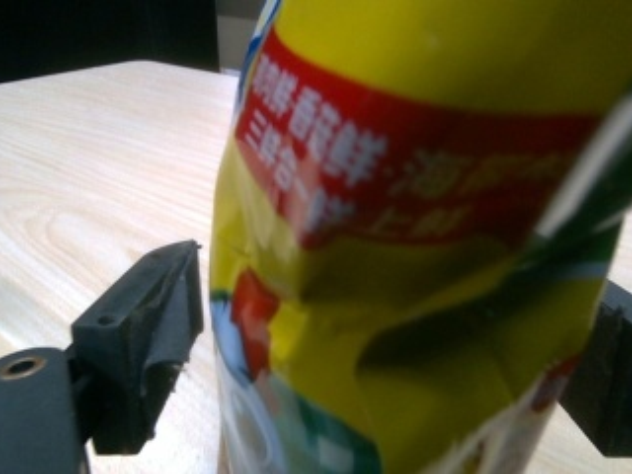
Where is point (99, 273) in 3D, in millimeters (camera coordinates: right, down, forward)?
(-110, 19, 216)

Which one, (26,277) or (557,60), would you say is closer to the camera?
(557,60)

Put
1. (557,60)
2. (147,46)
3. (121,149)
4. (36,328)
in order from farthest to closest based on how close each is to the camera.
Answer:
1. (147,46)
2. (121,149)
3. (36,328)
4. (557,60)

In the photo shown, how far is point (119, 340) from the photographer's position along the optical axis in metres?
0.064

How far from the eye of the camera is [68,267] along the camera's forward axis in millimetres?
219

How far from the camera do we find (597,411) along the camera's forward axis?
0.074 meters

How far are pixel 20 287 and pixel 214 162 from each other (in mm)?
175

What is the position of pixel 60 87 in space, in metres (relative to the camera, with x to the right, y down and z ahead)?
(-0.306, -0.179, 0.507)

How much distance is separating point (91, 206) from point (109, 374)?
241 millimetres

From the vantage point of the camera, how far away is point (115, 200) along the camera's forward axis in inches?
11.14

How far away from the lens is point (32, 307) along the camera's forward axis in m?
0.192

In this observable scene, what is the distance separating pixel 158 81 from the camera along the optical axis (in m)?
0.555

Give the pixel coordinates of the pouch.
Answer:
(427, 245)

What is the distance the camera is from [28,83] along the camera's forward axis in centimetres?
51.7

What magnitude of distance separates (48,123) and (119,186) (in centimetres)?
17.0

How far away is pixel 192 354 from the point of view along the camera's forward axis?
17.3 centimetres

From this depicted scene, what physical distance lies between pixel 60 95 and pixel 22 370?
1.708 feet

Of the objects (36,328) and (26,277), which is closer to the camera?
(36,328)
